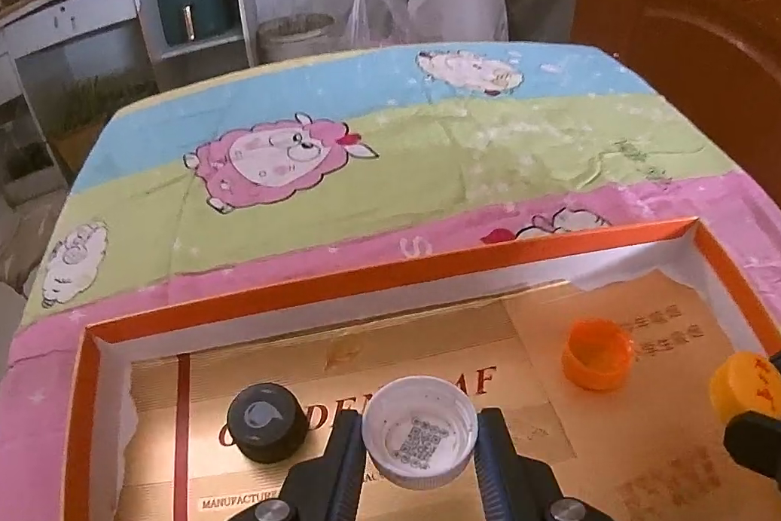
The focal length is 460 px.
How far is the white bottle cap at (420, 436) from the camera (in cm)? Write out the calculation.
Real span ≈ 3.1 cm
Edge pixels: (420, 375), (420, 490)
Span in pixels = 490 − 375 = 115 px
Distance = focal length × real span / span in pixels = 460 × 3.1 / 115 = 12.4 cm
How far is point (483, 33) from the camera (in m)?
1.14
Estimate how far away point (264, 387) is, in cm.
16.8
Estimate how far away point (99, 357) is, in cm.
16.6
